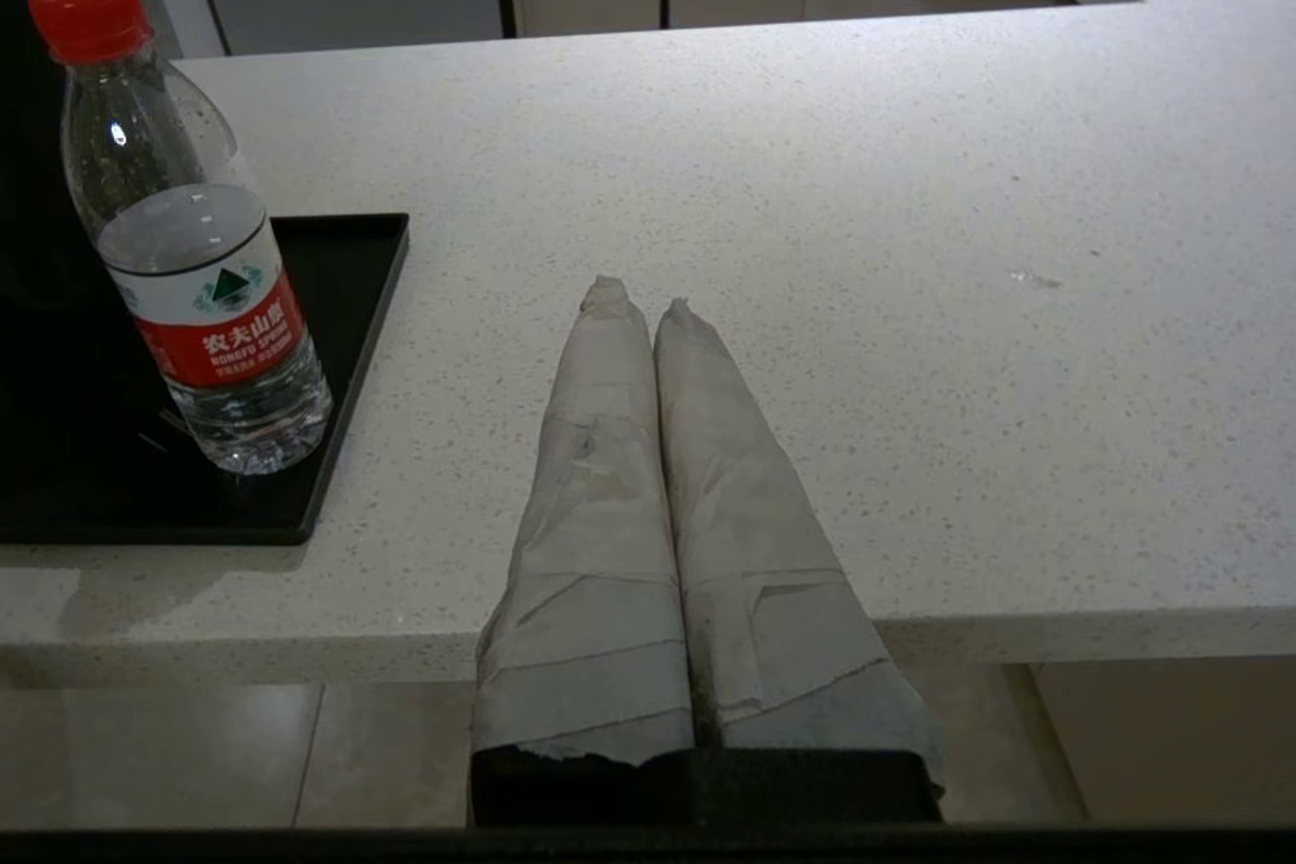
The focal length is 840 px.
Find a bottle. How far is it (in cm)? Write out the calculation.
Pixel: (168, 202)
Endpoints: (99, 253), (251, 187)
Apparent size = √((251 - 99)² + (253 - 187)²) = 166 px
Physical size ≈ 6.0 cm
Distance = focal length × physical size / apparent size = 840 × 6.0 / 166 = 30.4 cm
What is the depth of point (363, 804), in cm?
112.1
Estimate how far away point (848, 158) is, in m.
0.556
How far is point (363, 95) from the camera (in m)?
0.666
